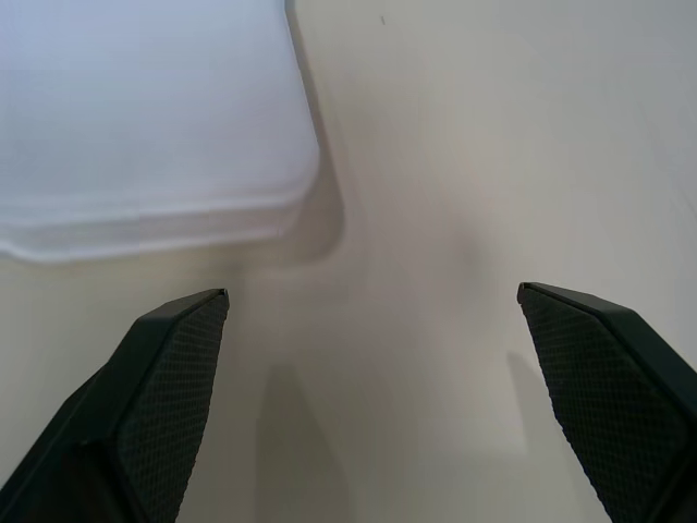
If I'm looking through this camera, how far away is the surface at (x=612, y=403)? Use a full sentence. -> Measured from the camera, the surface at (x=612, y=403) is 0.068 m away.
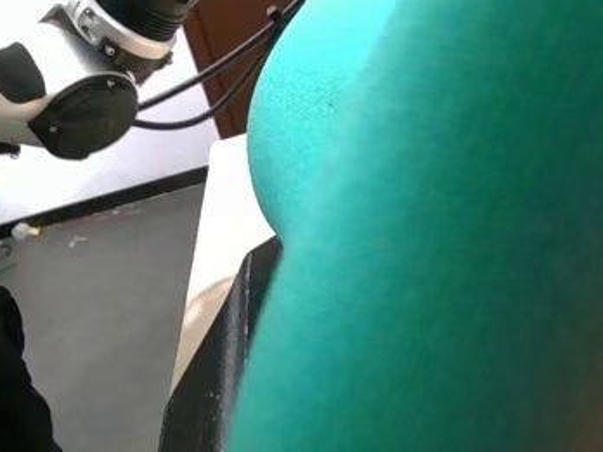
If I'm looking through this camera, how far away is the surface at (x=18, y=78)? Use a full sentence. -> Measured from the camera, the surface at (x=18, y=78) is 0.350 m away.
